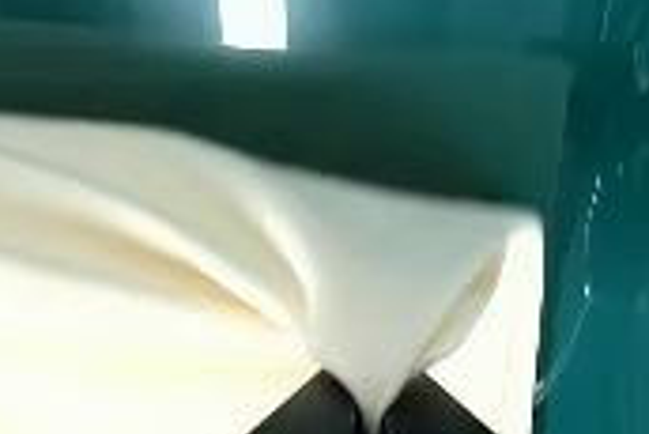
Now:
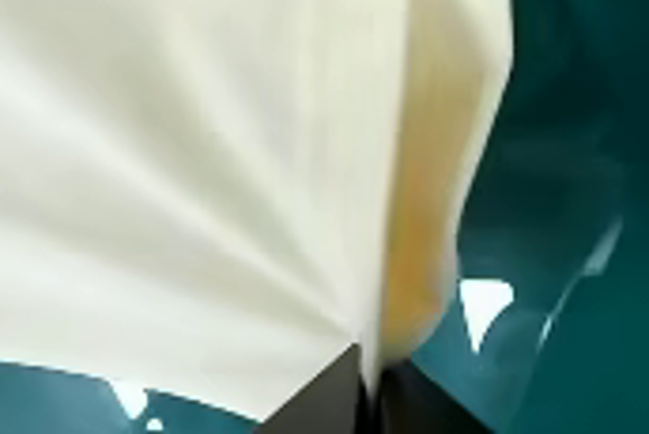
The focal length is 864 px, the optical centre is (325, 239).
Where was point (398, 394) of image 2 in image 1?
on the gripper
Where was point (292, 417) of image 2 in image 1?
on the gripper
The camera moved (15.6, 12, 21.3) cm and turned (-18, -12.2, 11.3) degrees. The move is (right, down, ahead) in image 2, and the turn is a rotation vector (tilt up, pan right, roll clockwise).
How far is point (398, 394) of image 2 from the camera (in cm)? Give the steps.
Same point in image 1: it moves with the camera, so can't triangulate
Depth by eye ~ 13.8 cm
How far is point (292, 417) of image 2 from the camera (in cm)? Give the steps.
Same point in image 1: it moves with the camera, so can't triangulate
Depth by eye ~ 13.2 cm
